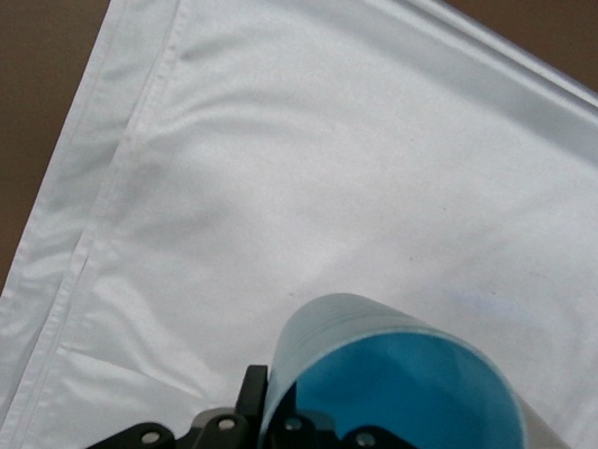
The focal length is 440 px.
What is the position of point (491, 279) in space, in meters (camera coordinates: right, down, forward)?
(0.161, 0.046, 0.361)

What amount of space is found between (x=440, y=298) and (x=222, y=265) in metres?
0.184

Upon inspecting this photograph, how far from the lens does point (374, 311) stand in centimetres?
19.9

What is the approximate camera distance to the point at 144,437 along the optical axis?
0.353ft

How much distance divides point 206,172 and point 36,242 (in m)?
0.149

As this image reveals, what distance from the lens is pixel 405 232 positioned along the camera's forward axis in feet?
1.150

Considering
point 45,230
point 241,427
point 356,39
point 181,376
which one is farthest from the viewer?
point 181,376

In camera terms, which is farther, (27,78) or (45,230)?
(45,230)

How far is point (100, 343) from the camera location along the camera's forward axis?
365 millimetres

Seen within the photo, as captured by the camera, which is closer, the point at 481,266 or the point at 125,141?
the point at 125,141

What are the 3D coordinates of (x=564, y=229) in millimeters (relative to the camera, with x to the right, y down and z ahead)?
(217, 4, 354)

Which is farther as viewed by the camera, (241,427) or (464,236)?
(464,236)

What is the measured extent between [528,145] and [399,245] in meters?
0.125

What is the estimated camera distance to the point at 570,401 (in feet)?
1.276

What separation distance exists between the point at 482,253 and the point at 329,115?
0.551 feet

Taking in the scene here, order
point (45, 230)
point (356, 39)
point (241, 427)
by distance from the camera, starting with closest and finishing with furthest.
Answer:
point (241, 427) < point (356, 39) < point (45, 230)

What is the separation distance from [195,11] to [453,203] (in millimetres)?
240

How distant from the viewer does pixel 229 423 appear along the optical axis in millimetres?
117

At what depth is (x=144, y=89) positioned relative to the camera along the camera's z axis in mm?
323

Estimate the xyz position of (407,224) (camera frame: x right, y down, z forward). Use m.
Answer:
(0.087, 0.000, 0.349)

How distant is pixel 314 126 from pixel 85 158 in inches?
6.91

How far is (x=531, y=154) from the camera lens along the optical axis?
0.340m

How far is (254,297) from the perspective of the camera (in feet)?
1.179
